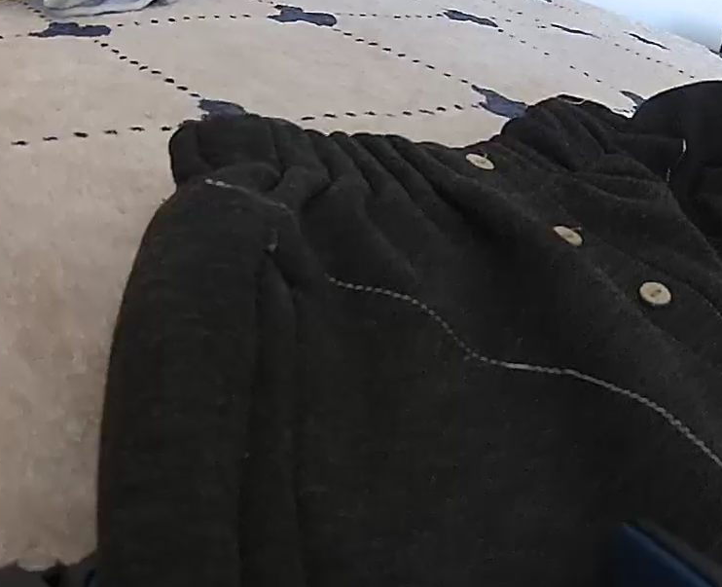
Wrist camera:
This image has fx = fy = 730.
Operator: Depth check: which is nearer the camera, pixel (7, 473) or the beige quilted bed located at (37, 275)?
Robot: Pixel (7, 473).
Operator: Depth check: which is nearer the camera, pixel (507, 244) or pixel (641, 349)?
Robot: Pixel (641, 349).
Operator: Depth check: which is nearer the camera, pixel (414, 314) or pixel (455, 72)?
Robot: Pixel (414, 314).
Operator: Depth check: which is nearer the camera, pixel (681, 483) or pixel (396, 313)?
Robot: Pixel (681, 483).
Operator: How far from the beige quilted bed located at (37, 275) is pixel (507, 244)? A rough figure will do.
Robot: 13 centimetres.
